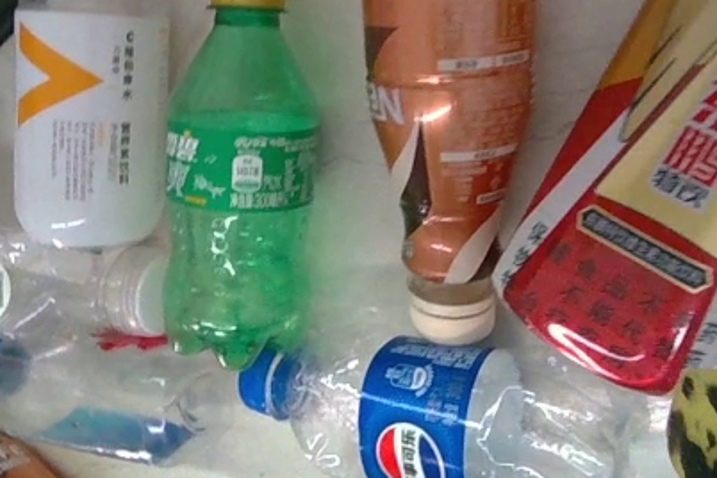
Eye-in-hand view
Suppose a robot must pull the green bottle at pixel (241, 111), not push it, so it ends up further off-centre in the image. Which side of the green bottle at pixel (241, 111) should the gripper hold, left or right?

left

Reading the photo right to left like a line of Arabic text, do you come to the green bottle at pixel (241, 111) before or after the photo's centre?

after

